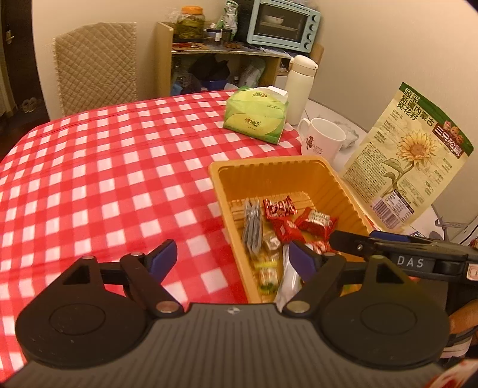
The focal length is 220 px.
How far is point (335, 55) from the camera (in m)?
1.024
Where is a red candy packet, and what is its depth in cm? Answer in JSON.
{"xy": [287, 228], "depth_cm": 30.6}
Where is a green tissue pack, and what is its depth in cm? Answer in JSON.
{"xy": [257, 116], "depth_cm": 45.6}
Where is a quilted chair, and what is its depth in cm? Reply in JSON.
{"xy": [96, 60], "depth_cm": 79.3}
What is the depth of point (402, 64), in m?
0.683
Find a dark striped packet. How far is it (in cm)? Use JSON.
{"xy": [252, 224], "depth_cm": 29.3}
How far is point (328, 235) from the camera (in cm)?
31.7
